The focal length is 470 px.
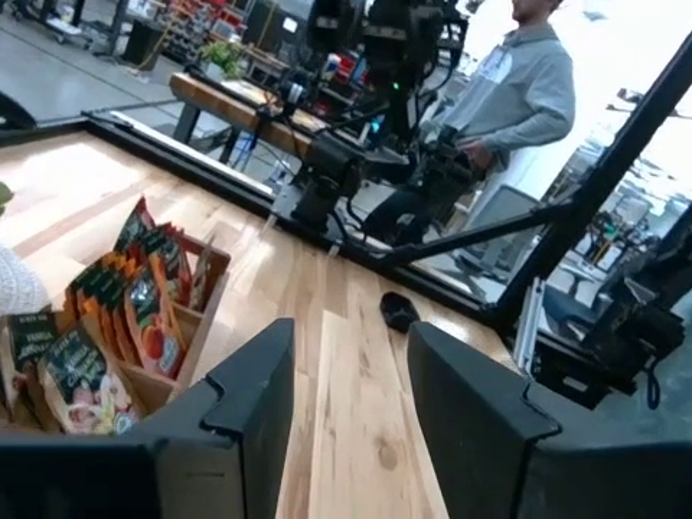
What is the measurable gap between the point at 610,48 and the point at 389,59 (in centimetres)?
381.4

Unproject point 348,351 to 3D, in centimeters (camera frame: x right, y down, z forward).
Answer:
(0.2, 9.5, 48.4)

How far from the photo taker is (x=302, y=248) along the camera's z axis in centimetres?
67.4

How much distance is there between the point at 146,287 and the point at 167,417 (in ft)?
0.814

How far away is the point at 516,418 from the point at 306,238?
65.7 cm

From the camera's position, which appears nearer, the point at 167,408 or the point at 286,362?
the point at 167,408

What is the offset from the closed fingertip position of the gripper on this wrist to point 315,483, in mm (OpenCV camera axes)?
(-25, 130, 200)

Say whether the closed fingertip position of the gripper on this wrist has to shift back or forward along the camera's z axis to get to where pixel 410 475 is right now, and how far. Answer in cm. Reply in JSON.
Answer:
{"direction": "forward", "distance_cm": 25.6}

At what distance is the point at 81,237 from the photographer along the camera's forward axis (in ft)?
1.366

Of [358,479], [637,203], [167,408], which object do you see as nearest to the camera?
[167,408]

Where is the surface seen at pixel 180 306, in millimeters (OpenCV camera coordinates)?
(-120, 34, 332)

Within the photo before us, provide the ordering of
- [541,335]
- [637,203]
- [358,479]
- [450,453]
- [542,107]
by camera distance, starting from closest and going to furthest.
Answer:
[450,453] < [358,479] < [541,335] < [542,107] < [637,203]

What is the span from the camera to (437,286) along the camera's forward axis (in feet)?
2.633

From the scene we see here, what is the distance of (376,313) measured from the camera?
610mm

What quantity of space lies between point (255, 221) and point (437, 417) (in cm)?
62.1

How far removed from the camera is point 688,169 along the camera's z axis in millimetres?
3478

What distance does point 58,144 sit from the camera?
0.566 m

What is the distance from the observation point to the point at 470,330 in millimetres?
750

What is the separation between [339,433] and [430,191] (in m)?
1.830

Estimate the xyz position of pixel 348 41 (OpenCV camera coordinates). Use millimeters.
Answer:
(2, -264, 566)

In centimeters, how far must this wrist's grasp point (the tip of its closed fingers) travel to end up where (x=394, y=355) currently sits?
43.1

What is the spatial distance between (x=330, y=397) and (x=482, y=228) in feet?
1.539

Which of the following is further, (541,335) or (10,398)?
(541,335)

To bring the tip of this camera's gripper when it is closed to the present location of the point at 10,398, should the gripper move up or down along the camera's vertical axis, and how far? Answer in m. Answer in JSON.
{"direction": "down", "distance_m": 0.040}

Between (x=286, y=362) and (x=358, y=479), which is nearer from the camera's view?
(x=286, y=362)

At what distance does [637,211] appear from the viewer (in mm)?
3454

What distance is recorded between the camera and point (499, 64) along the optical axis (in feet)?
7.110
